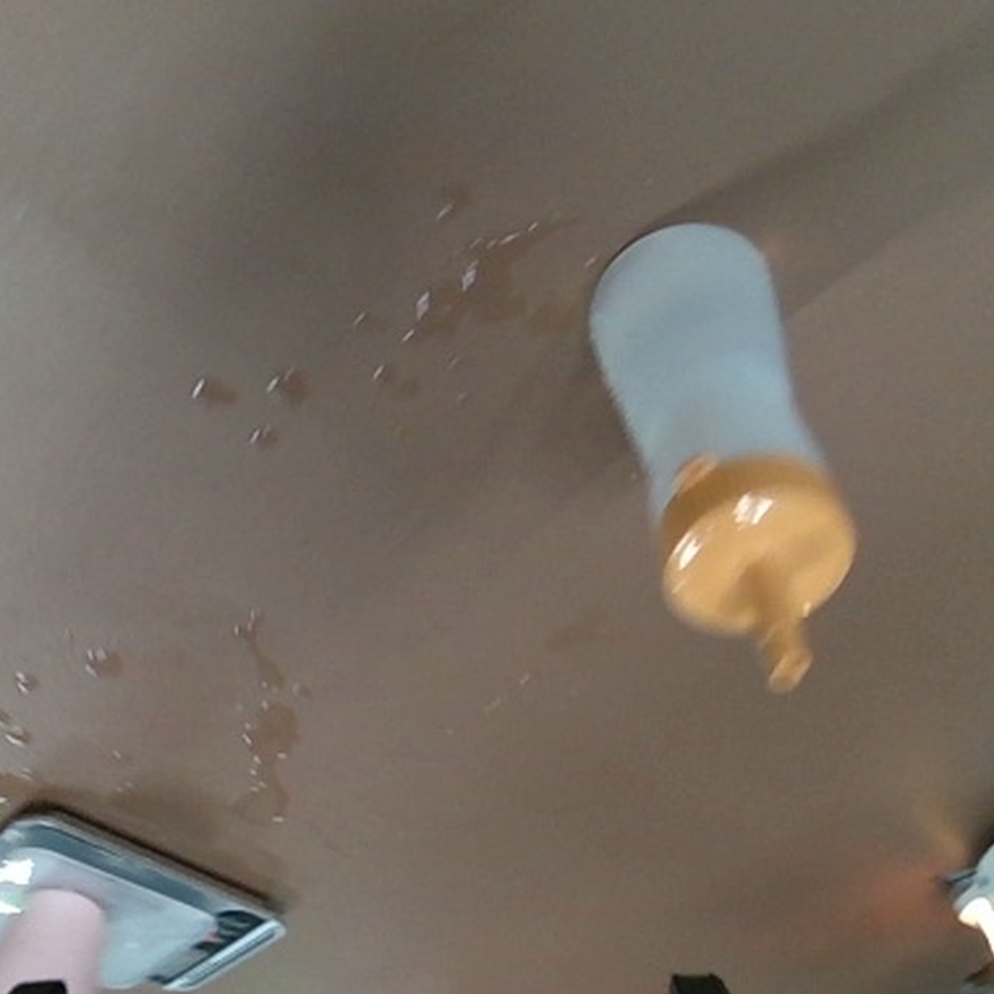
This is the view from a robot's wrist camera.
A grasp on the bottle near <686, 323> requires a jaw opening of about 4.9 centimeters.
